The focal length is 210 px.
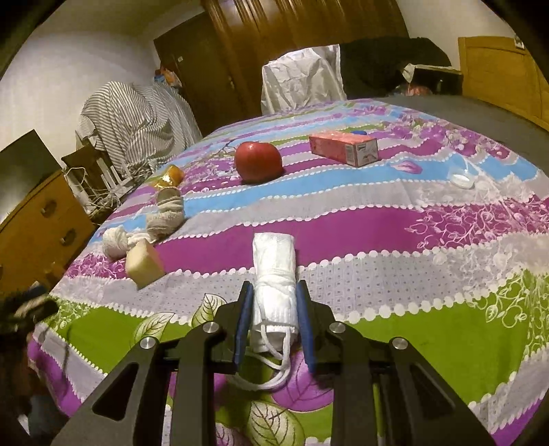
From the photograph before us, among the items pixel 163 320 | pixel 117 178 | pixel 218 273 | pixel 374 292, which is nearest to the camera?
pixel 374 292

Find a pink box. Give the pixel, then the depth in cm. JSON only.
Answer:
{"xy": [343, 149], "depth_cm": 28.9}

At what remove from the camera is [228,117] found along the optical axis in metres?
2.28

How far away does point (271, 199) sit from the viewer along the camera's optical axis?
253mm

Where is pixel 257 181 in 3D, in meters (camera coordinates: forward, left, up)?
(0.320, 0.026, 0.083)

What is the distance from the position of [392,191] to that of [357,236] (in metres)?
0.08

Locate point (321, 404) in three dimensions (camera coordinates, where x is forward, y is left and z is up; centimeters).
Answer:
(7.0, -2.1, -7.6)

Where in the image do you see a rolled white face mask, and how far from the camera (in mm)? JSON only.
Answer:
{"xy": [275, 271], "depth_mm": 121}

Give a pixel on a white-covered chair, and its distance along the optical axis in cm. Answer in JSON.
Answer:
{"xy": [302, 82], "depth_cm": 122.6}

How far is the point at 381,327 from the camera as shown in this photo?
93mm

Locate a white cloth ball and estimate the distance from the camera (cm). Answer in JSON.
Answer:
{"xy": [115, 242], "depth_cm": 22.8}

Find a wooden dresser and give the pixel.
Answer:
(38,220)

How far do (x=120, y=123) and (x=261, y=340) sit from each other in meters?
1.69

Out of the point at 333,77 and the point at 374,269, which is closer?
the point at 374,269

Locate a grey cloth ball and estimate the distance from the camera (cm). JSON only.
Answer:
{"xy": [166, 213], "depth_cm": 24.1}

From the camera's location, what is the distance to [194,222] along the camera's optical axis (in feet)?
0.85

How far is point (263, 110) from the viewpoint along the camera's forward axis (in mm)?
1658

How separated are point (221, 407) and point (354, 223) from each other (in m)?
0.16

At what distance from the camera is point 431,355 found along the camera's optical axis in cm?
6.9

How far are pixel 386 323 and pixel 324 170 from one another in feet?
0.78

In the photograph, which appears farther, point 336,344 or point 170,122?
point 170,122

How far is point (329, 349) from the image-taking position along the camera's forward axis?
0.224 ft

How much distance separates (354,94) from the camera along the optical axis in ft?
4.06
